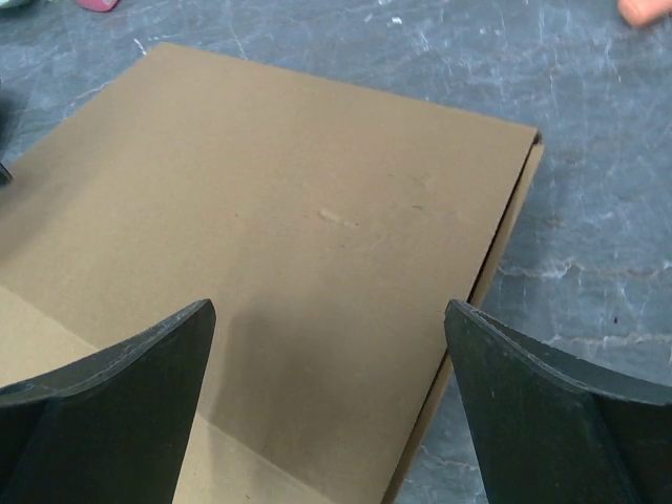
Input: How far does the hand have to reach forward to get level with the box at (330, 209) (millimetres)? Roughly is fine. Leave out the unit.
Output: 54
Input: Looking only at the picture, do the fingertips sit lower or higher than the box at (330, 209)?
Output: lower
